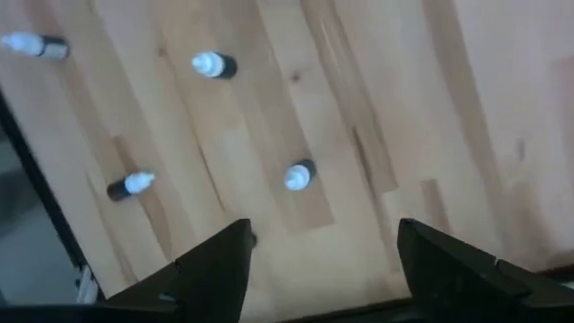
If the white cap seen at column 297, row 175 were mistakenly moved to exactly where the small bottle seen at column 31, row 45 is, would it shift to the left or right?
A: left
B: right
A: left
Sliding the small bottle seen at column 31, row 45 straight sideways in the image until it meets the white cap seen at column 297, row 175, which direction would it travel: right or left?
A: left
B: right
B: right
